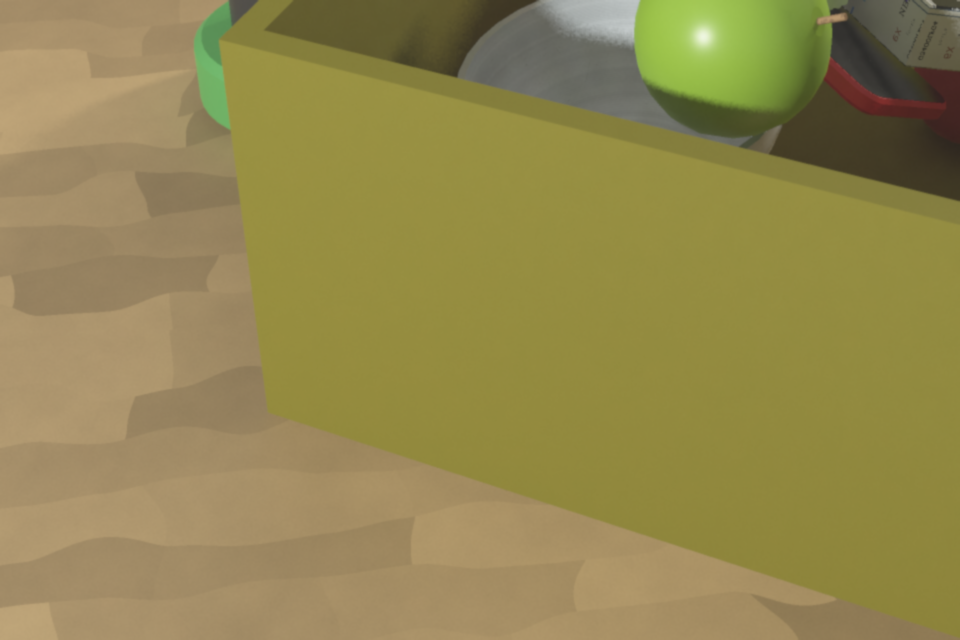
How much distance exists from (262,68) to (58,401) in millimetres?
190

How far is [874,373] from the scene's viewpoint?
0.52 meters

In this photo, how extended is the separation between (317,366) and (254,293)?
1.44 inches

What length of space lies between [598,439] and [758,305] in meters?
0.09

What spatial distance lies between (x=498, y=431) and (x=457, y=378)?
0.03 m

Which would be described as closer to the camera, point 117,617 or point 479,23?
point 117,617

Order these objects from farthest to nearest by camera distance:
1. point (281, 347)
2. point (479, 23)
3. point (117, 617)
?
point (479, 23) > point (281, 347) > point (117, 617)

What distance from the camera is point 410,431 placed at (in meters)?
0.63

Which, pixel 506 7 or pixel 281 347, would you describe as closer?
pixel 281 347

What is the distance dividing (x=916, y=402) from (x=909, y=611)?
0.10 metres

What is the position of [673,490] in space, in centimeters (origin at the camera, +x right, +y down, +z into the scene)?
(6.7, 5.9, 59.2)

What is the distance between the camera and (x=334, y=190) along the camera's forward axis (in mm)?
569

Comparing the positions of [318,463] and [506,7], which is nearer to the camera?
[318,463]

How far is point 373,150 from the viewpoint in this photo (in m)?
0.55

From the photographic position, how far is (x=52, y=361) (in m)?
0.68

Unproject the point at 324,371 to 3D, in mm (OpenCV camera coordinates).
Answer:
(-58, 19, 631)

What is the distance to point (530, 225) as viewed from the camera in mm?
542

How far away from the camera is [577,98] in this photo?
699mm

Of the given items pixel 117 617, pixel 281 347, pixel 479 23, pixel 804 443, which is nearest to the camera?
pixel 804 443

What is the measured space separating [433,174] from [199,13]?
1.233ft

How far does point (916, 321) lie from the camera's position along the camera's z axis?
0.50 meters

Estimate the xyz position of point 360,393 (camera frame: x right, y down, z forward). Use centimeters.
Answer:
(-4.4, 2.7, 63.0)

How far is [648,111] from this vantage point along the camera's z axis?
697mm
